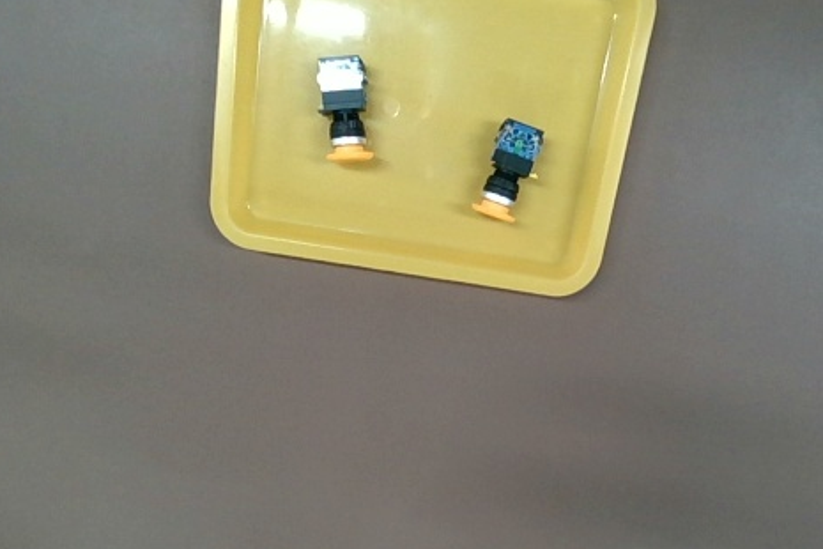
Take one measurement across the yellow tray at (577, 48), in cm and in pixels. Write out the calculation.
Actual size: about 33.6 cm
Opposite edges: (217, 70), (630, 132)
Apparent size = sqrt((630 - 217)^2 + (132 - 70)^2) = 418 px
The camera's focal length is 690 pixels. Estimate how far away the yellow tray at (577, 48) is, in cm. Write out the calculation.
Distance = focal length * actual size / apparent size = 690 * 33.6 / 418 = 55.5 cm
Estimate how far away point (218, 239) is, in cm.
60.8
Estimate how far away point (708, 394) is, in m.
0.643
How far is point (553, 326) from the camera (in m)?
0.627
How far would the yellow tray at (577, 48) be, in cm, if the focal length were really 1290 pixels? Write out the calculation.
Distance = focal length * actual size / apparent size = 1290 * 33.6 / 418 = 103.7 cm
